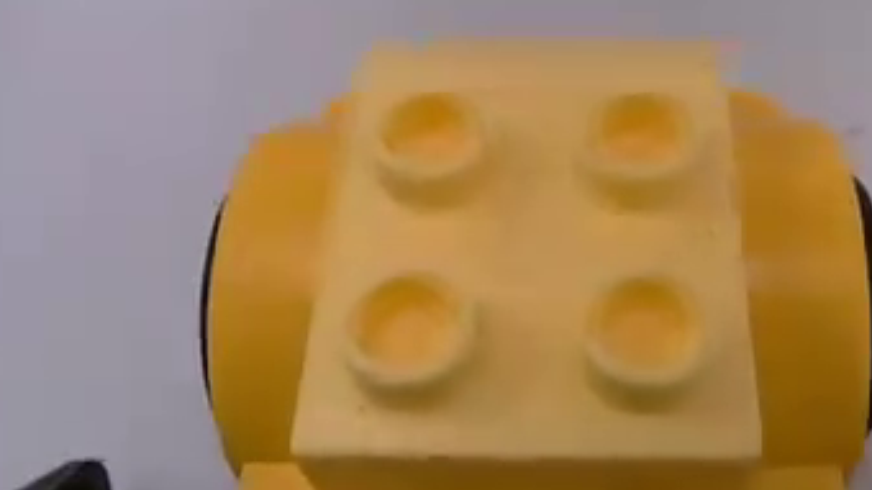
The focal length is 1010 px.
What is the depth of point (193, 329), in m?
0.115
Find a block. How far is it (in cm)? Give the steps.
Pixel: (529, 352)
Edge pixels: (319, 289), (745, 289)
Size in pixels = 745 - 319 = 426 px
True size ≈ 3.1 cm
Distance = focal length · true size / size in pixels = 1010 · 3.1 / 426 = 7.3 cm
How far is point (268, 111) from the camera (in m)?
0.133
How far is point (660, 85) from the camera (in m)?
0.083
